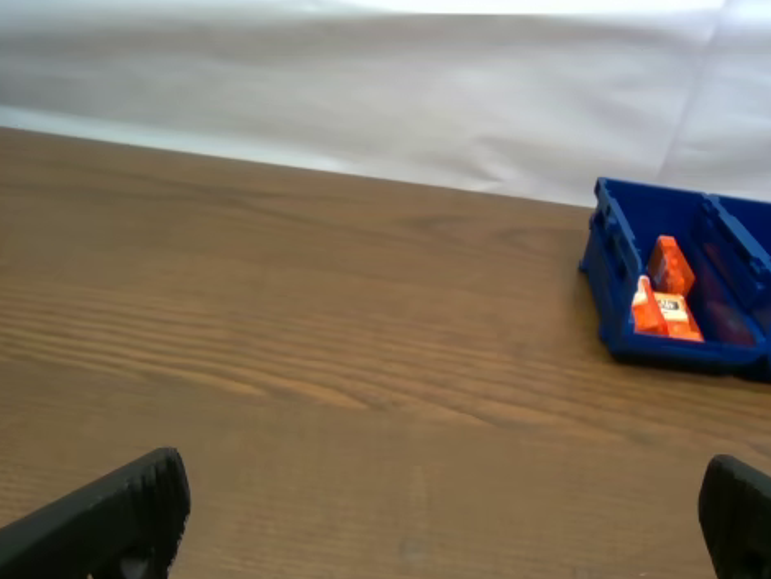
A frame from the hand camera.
### Which way to the tray near [740, 328] from the tool tip, left or right?
right

### After going 500 mm forward, am I still short of the tray near [740, 328]? Reply YES or NO.
NO

